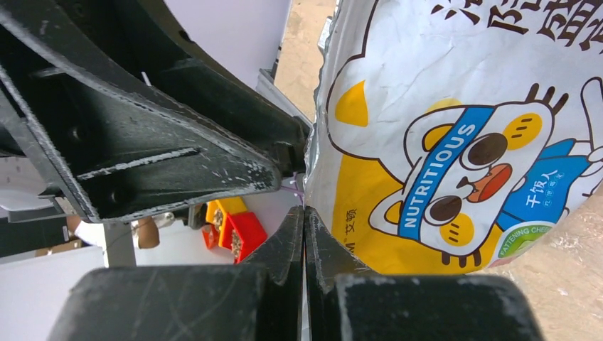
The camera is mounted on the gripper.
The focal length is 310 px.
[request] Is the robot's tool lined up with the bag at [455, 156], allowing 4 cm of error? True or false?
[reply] False.
